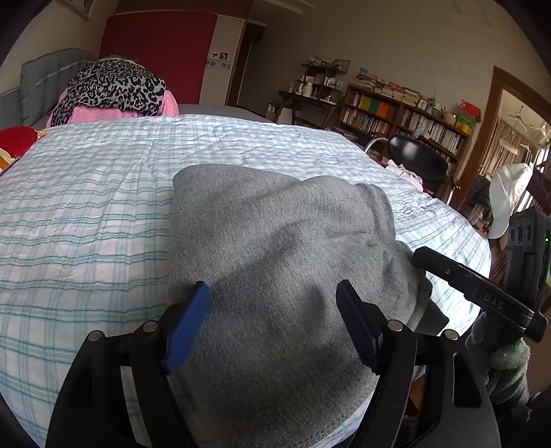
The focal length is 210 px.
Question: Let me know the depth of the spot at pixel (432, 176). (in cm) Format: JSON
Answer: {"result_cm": 100}

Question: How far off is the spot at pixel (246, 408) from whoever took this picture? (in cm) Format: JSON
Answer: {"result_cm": 7}

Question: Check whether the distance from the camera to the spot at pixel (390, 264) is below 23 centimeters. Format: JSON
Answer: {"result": true}

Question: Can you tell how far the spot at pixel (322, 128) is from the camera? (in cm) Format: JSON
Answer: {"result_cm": 246}

